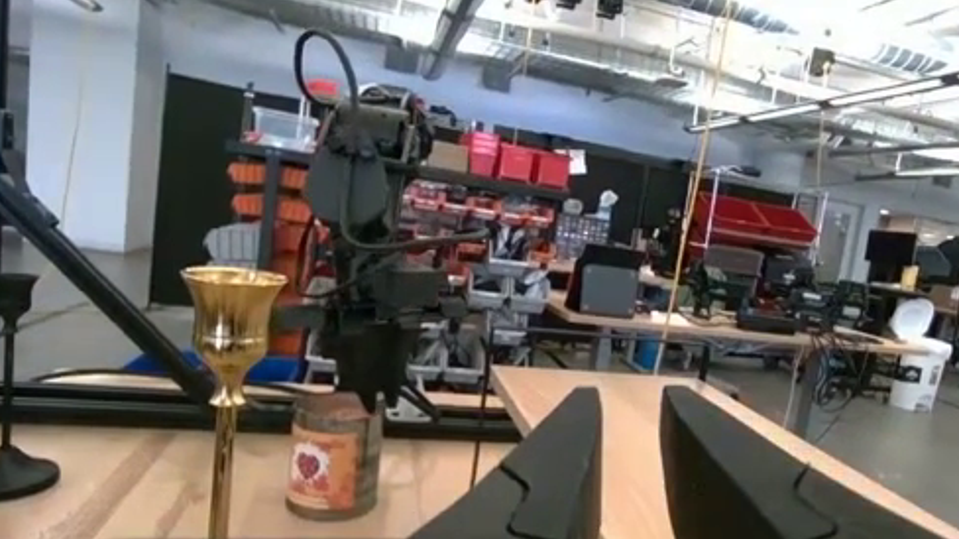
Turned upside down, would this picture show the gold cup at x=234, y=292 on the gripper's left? No
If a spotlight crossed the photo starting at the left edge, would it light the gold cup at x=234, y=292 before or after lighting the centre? Before
